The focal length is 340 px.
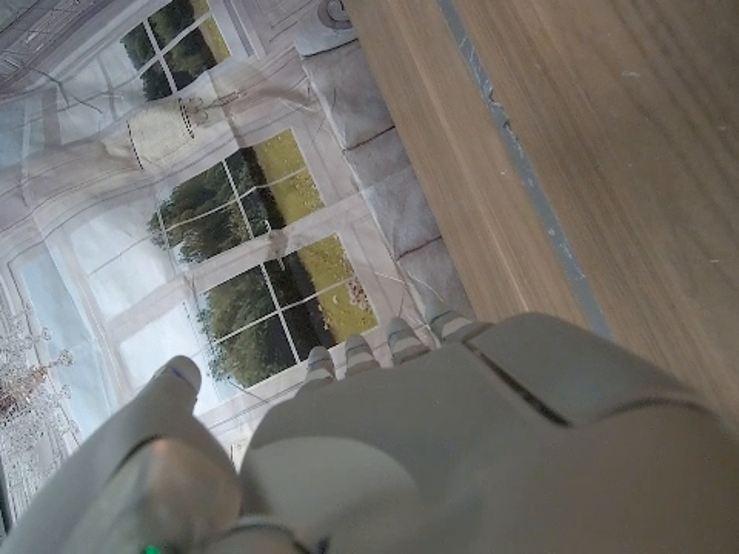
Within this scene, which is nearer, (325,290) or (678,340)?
(678,340)

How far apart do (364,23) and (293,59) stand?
0.521ft

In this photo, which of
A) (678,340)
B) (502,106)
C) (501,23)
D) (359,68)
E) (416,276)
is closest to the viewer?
(678,340)

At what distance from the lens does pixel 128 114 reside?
58.3 cm

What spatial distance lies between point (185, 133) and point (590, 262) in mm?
600

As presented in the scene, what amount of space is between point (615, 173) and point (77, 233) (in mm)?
682

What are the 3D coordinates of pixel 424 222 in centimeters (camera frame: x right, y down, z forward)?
(7.7, -7.5, 54.0)

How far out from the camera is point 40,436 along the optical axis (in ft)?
1.66

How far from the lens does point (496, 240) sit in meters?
0.37

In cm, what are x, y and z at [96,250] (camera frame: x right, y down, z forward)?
(-44.9, -4.1, 49.9)

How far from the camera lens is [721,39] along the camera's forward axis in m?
0.14

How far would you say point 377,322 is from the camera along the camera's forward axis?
49.6cm

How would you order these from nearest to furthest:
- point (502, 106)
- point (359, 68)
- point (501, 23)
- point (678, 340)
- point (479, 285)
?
1. point (678, 340)
2. point (501, 23)
3. point (502, 106)
4. point (479, 285)
5. point (359, 68)

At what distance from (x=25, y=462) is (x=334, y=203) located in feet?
2.21

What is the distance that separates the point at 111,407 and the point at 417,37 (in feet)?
2.08

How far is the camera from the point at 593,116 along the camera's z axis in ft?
0.65

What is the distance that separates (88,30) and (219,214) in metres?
0.52

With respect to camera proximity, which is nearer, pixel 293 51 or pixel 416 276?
pixel 416 276

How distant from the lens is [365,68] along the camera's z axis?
1.919 ft

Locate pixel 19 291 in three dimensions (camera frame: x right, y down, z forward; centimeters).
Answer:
(-61.2, 2.3, 50.8)

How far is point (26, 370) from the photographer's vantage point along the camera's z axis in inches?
19.72

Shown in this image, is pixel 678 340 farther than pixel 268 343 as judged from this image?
No

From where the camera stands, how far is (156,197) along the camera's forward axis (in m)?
0.53
